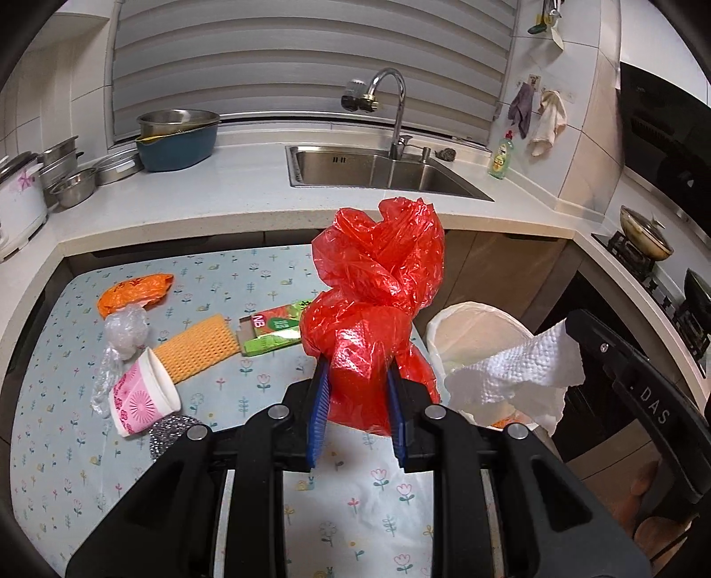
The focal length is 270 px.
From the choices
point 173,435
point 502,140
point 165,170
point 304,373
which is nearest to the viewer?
point 173,435

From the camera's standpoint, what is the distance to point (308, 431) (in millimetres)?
72

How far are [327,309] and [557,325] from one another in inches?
5.99

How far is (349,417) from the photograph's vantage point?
118 millimetres

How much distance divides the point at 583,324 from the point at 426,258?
0.370 ft

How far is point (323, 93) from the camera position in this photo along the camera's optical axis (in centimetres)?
82.5

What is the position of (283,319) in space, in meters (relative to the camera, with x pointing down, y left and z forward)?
(0.039, 0.093, 0.337)

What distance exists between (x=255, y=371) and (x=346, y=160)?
83.1 cm

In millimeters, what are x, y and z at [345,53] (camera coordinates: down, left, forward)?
(-854, 41, 722)

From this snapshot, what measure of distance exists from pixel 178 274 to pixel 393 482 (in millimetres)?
447

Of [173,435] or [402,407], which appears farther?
[173,435]

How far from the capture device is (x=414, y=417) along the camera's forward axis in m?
0.076

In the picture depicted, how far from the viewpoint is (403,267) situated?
0.148 metres

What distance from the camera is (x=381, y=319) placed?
0.126 meters

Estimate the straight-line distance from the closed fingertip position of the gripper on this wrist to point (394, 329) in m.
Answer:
0.024

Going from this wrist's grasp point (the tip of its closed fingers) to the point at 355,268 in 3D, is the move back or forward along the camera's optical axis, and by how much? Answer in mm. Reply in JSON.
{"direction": "forward", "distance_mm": 20}

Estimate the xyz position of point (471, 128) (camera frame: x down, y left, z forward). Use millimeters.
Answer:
(-754, -543, 1052)

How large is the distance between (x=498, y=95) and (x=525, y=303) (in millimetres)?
993

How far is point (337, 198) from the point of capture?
0.532 metres

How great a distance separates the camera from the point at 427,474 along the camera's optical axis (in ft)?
0.744

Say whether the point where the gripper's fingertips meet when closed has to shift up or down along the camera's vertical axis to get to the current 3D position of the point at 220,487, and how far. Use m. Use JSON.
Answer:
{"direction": "down", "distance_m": 0.022}

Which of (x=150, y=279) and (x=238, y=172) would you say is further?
(x=238, y=172)

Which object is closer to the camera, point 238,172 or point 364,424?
point 364,424

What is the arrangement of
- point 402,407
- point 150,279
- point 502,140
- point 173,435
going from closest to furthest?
point 402,407 < point 173,435 < point 150,279 < point 502,140

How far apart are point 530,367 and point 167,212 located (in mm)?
588

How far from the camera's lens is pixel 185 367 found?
10.58 inches

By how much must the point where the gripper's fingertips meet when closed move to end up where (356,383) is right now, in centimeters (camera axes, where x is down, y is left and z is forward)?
(0.4, 0.0, -2.2)
